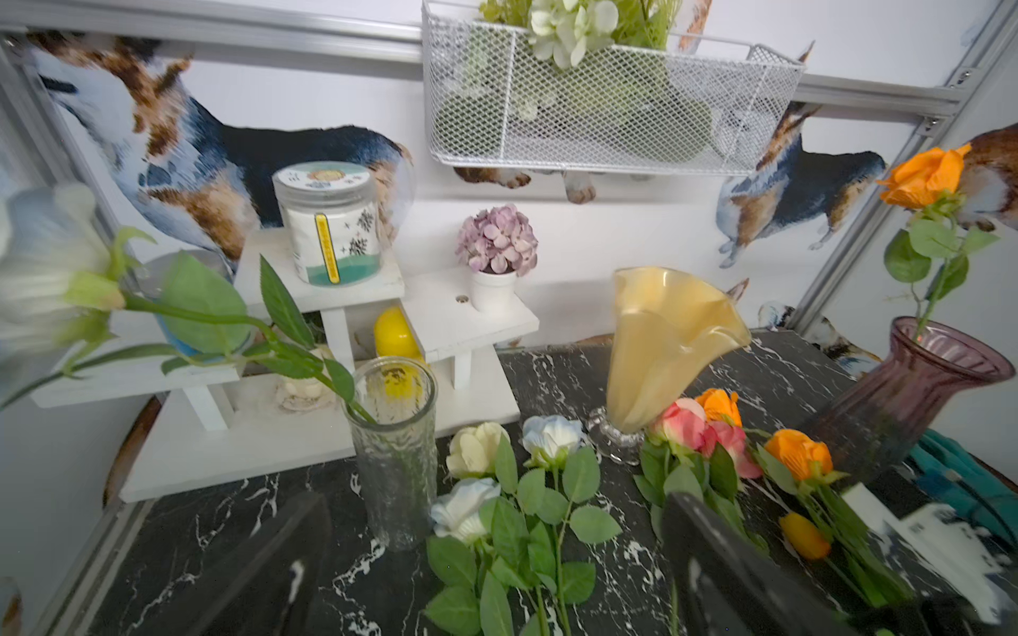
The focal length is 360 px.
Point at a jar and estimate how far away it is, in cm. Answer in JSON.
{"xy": [326, 193], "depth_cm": 28.9}
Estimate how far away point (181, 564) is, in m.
0.355
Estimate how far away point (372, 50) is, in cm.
36.3
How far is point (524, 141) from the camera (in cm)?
34.9
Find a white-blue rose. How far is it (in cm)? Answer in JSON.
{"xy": [553, 435], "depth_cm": 43.7}
